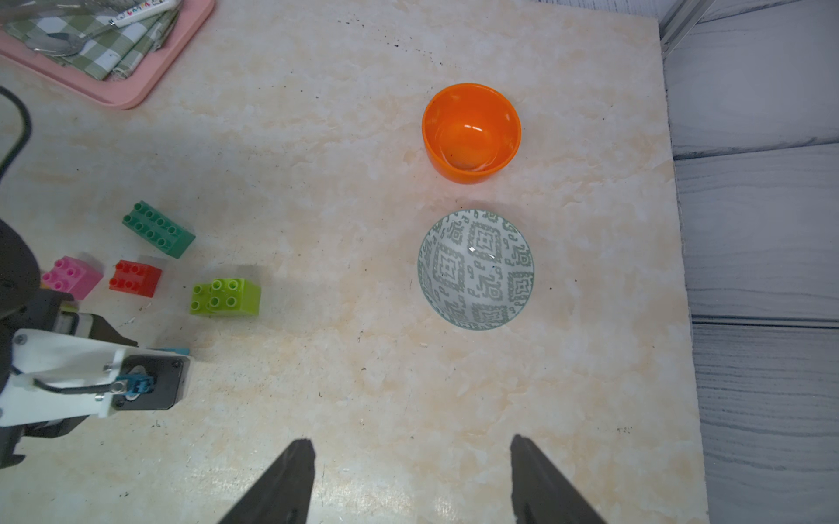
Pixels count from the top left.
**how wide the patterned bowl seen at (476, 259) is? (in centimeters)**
12.6 centimeters

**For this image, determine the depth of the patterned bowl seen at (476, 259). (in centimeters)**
33.9 centimeters

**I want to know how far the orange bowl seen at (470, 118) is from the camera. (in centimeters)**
38.1 centimeters

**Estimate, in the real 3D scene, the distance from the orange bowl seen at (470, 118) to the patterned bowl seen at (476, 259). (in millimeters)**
177 millimeters

